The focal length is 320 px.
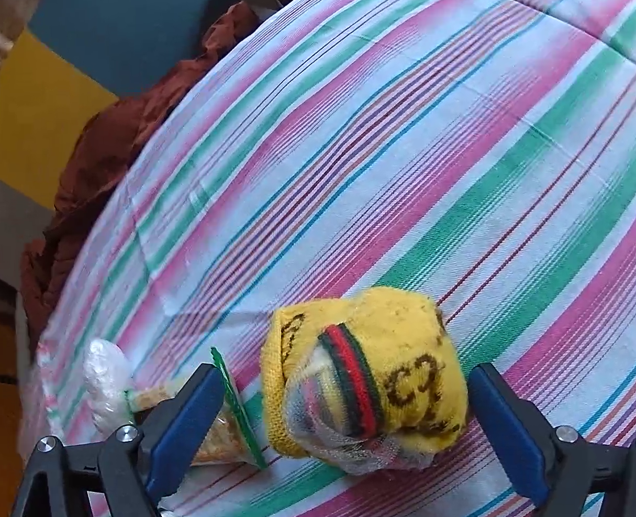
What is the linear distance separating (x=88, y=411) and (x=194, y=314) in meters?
0.209

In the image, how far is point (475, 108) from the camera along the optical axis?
13.1cm

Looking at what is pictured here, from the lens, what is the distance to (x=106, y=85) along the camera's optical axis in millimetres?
574

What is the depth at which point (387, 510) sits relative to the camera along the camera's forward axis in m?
0.101

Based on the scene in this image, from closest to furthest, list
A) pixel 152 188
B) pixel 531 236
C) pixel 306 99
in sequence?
pixel 531 236
pixel 306 99
pixel 152 188

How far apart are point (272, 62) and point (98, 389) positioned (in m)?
0.277

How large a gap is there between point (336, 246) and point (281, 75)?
0.148 meters

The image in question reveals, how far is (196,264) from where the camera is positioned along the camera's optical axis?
0.642ft

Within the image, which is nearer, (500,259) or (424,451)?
(424,451)

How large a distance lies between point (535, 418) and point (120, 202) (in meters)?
0.362

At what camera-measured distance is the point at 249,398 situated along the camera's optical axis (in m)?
0.151

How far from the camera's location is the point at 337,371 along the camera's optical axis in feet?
0.258

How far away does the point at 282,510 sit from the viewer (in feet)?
0.402

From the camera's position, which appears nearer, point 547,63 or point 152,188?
point 547,63

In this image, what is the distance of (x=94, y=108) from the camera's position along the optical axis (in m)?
0.592

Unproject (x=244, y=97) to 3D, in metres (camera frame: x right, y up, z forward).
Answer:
(-0.059, 0.125, 0.224)

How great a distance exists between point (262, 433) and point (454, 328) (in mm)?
104

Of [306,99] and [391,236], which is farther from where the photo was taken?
[306,99]

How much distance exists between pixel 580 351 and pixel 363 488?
0.103 metres

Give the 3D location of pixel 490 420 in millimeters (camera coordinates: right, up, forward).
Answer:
(52, -49, 79)

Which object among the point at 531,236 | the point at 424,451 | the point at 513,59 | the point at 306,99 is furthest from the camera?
the point at 306,99

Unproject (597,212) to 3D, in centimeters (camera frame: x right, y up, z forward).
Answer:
(11.1, 2.0, 9.2)

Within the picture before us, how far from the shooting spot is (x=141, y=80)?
0.611 m
